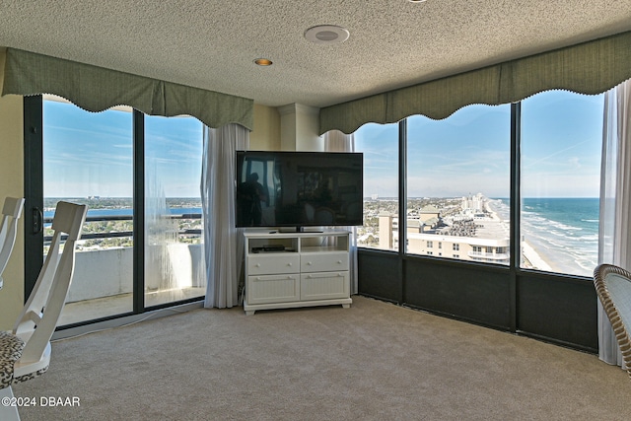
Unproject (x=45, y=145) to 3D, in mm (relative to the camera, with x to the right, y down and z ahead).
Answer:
(-2222, -536, 3188)

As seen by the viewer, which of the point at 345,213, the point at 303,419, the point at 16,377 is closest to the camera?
the point at 16,377

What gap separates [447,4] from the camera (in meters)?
2.26

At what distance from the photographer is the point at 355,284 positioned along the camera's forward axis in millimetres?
4656

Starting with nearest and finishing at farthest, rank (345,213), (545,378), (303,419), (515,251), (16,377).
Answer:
(16,377) < (303,419) < (545,378) < (515,251) < (345,213)

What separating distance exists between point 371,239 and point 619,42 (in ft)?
9.38

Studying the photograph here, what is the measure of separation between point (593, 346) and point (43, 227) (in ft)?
14.4

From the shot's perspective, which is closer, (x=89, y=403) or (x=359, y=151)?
(x=89, y=403)

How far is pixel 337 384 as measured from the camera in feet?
8.01

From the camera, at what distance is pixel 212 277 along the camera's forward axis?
13.5 feet

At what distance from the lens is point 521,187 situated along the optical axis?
335 centimetres

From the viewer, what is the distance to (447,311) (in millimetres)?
3834

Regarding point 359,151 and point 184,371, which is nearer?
point 184,371

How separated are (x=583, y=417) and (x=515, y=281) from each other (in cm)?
140

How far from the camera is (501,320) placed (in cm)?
346

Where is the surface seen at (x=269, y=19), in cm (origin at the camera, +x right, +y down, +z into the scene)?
(-29, -121, 245)

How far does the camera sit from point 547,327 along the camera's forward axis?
3.17 metres

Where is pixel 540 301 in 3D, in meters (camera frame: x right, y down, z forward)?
(1.87, 0.75, 3.21)

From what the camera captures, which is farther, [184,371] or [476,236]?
[476,236]

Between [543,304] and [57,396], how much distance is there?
139 inches

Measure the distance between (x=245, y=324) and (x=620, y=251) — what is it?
3.01 meters

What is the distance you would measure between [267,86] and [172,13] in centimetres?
160

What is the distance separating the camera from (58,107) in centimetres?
326
